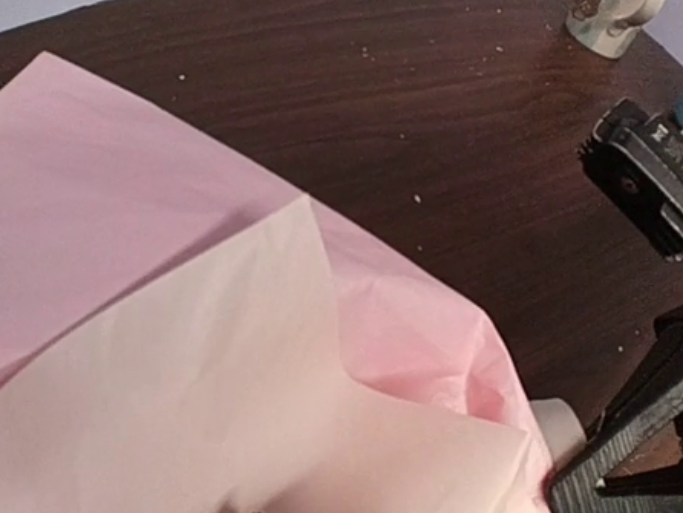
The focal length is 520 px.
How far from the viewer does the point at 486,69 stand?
1.319ft

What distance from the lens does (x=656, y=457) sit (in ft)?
0.765

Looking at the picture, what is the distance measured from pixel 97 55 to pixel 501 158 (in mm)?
298

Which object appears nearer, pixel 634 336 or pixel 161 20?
pixel 634 336

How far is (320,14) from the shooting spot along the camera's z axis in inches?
15.91

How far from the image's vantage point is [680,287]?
310 millimetres

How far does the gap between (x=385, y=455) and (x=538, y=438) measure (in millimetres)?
62

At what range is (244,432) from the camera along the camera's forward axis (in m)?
0.097

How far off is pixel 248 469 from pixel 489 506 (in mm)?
55

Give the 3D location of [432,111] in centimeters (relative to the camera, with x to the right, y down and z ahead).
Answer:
(6.5, -10.4, 35.3)

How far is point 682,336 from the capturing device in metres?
0.148

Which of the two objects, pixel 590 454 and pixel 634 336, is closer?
pixel 590 454

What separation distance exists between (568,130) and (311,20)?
8.93 inches

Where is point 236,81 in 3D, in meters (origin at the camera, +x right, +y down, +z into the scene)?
(-0.071, -0.120, 0.334)

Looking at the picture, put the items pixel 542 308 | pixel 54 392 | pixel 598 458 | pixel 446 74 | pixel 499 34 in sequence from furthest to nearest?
pixel 499 34, pixel 446 74, pixel 542 308, pixel 598 458, pixel 54 392

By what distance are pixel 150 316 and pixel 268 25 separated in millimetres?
356

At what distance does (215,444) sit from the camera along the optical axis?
0.305 feet

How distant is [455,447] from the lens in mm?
112

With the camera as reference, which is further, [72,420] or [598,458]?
[598,458]

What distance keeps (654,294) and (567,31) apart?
337mm

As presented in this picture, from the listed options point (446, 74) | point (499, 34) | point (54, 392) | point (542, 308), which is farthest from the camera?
point (499, 34)

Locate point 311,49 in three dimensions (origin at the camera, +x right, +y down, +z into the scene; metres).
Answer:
(-0.022, -0.158, 0.371)

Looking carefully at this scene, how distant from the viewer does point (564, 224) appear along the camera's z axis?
0.316m
